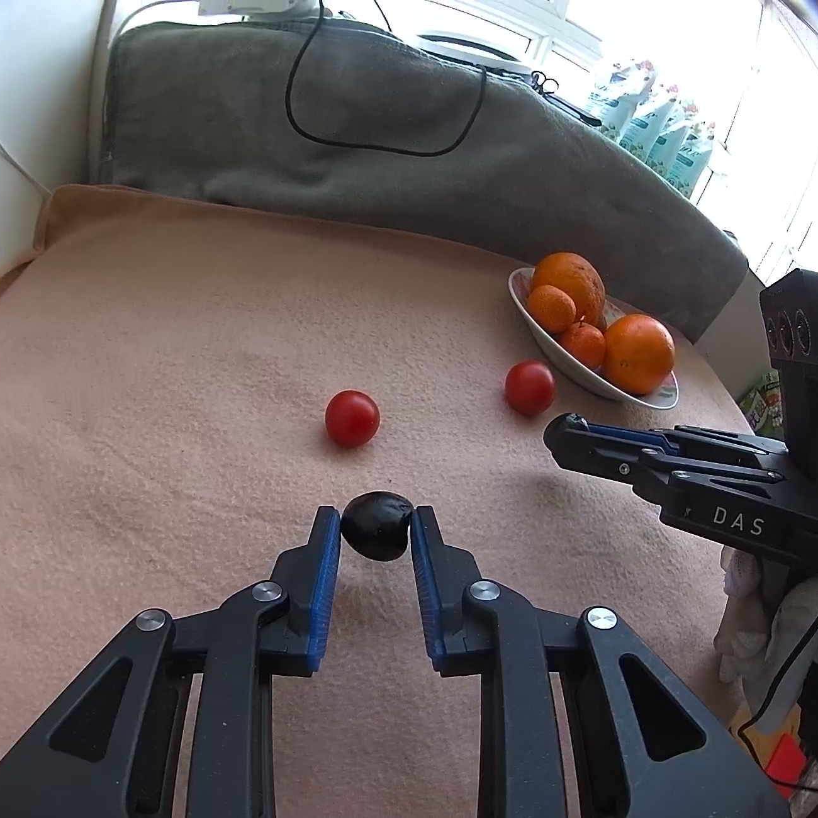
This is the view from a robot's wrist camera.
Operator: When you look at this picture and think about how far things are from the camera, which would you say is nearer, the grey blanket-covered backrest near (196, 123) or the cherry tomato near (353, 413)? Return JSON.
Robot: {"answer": "cherry tomato"}
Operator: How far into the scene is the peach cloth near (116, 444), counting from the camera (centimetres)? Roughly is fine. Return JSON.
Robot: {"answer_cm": 14}
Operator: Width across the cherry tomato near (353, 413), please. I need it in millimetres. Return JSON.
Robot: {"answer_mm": 25}
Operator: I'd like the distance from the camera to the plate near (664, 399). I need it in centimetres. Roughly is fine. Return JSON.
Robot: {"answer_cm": 25}
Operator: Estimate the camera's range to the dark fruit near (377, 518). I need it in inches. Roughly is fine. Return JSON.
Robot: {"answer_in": 5}
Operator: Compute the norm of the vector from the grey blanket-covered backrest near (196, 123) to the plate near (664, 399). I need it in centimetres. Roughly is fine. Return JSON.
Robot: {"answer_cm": 46}
